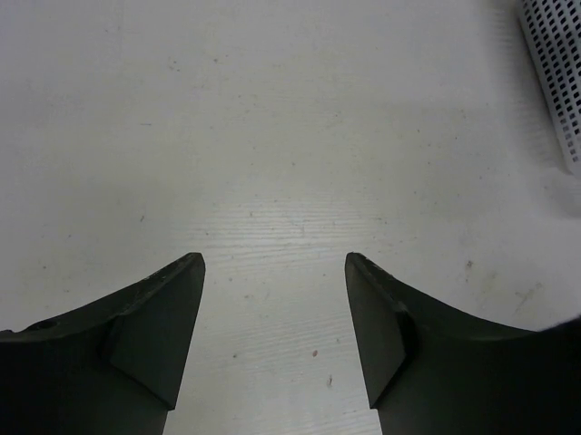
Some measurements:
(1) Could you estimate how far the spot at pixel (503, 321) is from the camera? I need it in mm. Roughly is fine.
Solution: about 377 millimeters
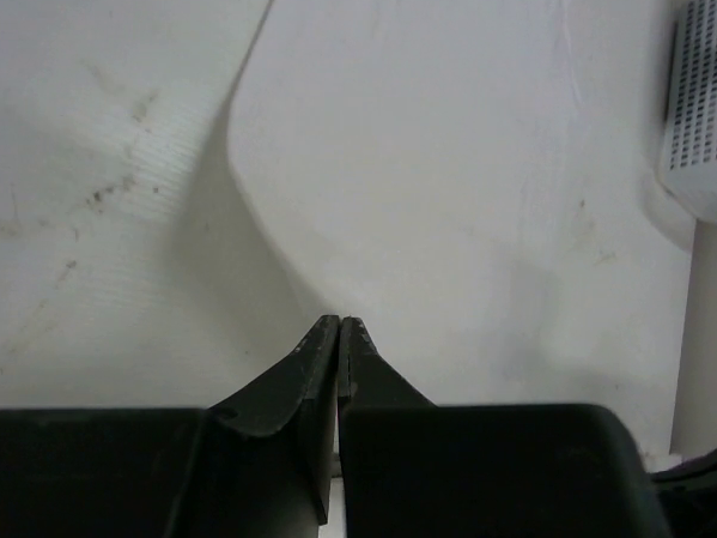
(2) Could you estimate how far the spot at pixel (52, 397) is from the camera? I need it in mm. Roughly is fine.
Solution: about 205 millimeters
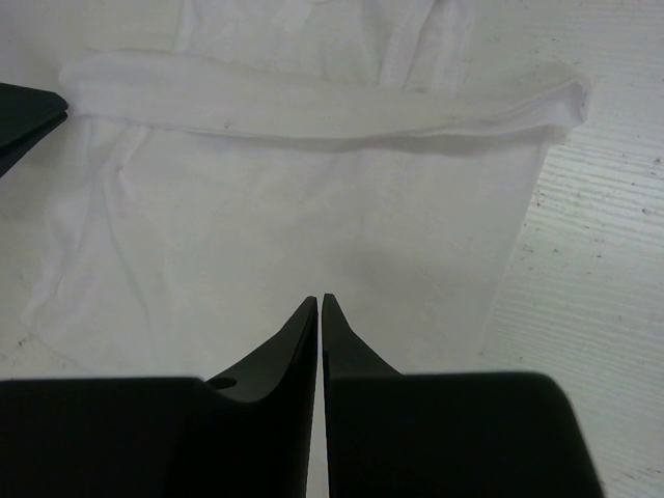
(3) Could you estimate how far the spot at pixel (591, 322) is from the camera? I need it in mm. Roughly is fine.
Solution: about 196 millimeters
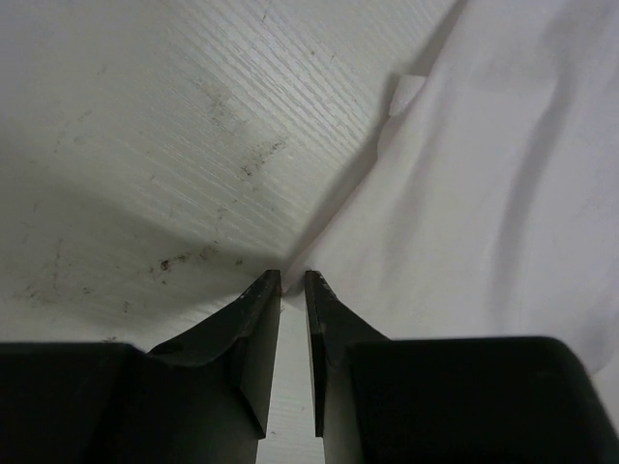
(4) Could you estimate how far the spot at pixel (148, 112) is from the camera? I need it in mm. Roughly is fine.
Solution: about 110 millimeters
